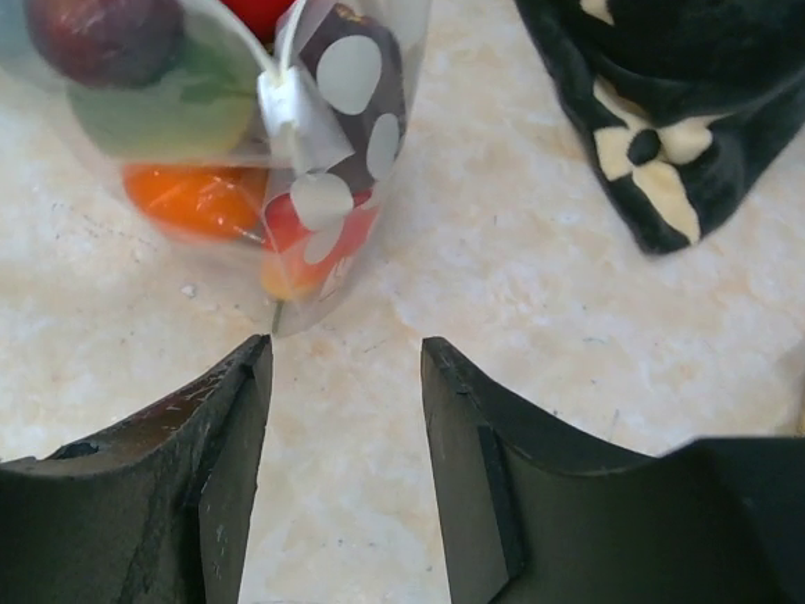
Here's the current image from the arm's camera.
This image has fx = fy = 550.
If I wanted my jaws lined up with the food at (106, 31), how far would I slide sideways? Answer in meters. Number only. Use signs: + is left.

0.07

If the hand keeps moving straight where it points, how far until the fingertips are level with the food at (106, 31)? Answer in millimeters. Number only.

76

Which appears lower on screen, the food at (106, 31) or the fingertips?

the fingertips

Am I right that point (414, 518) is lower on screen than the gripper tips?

yes

